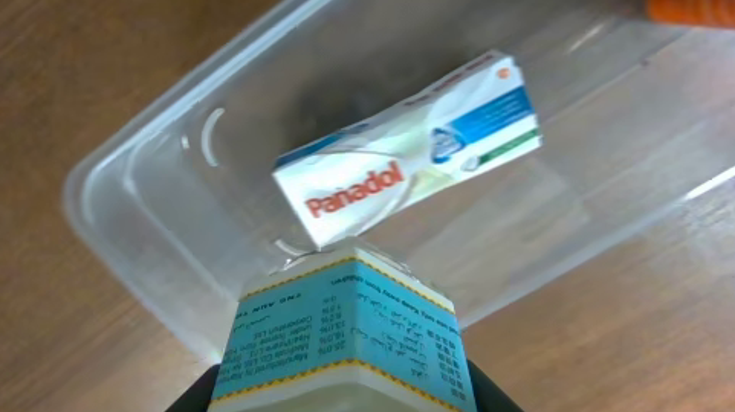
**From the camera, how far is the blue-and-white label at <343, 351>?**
approx. 0.071 m

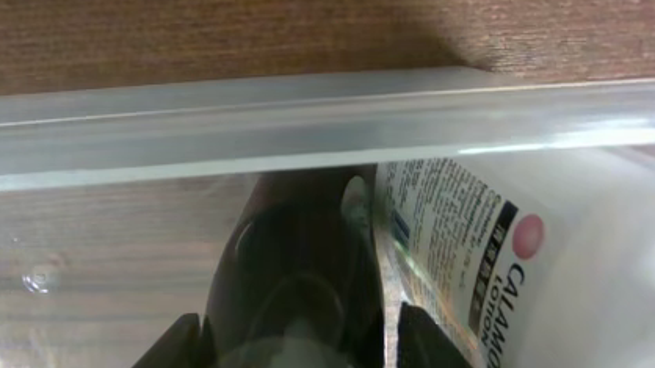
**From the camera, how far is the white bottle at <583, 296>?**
approx. 0.068 m

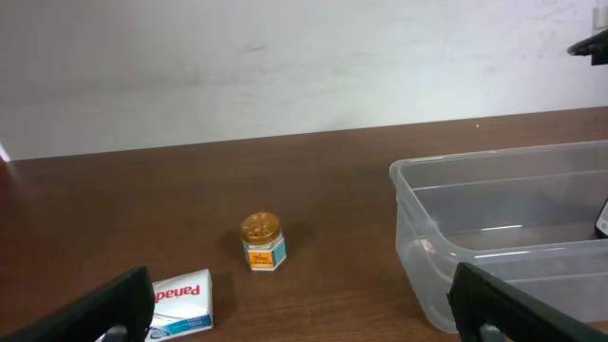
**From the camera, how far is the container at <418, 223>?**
approx. 0.227 m

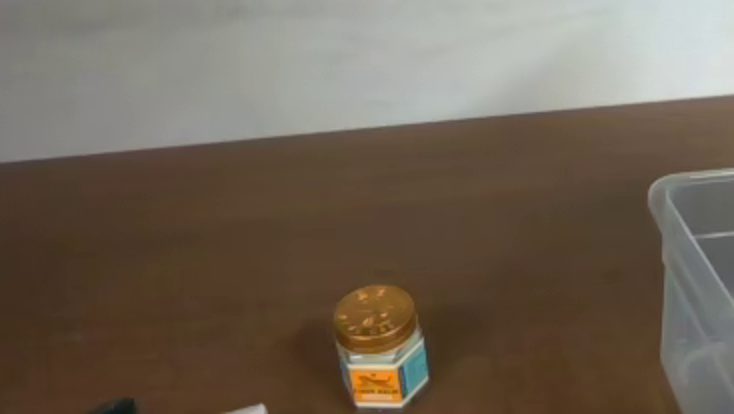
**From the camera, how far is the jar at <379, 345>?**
approx. 0.295 m

